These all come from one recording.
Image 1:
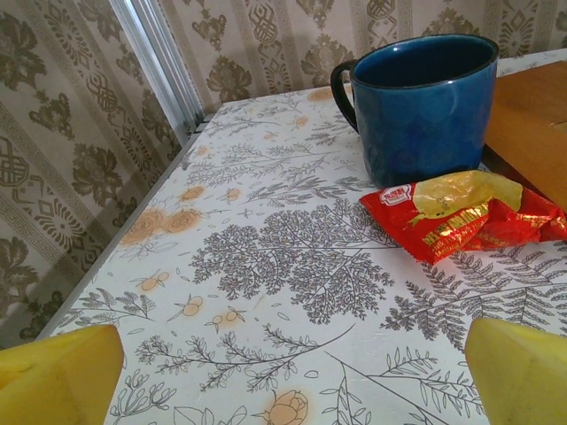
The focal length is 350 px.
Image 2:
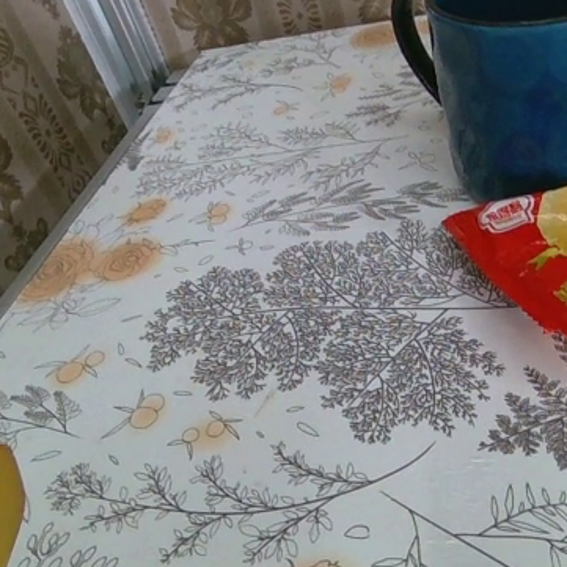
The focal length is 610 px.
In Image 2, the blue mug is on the right.
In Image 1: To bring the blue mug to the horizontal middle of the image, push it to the left.
